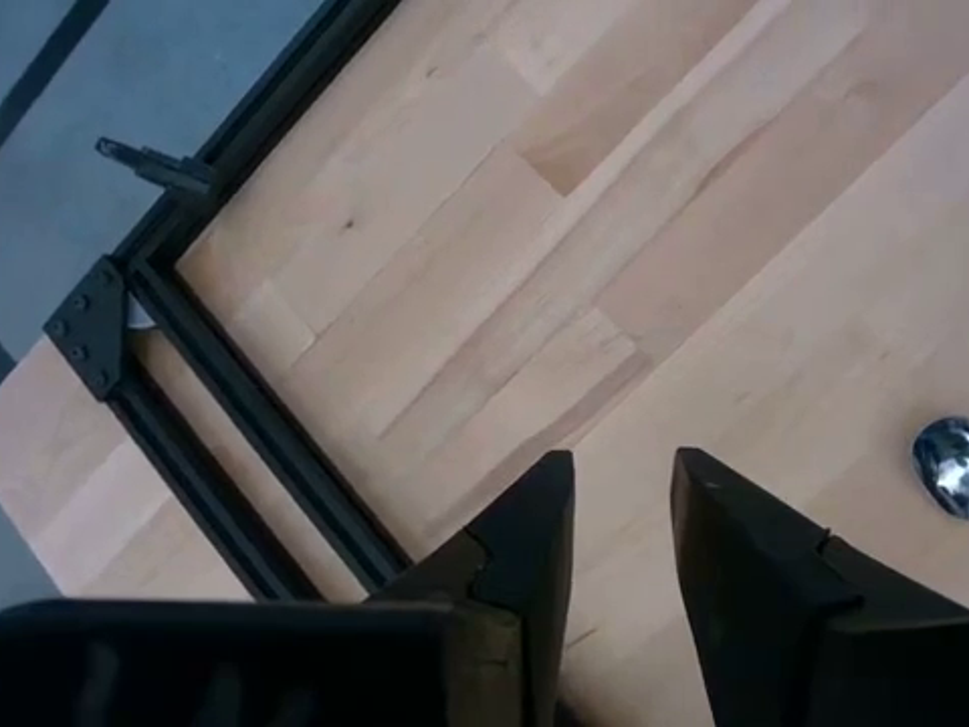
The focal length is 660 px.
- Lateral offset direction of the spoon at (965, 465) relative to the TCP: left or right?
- Hmm, right.
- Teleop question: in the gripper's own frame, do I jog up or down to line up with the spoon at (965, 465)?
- Go down.
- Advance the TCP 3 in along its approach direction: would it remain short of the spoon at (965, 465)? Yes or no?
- Yes.
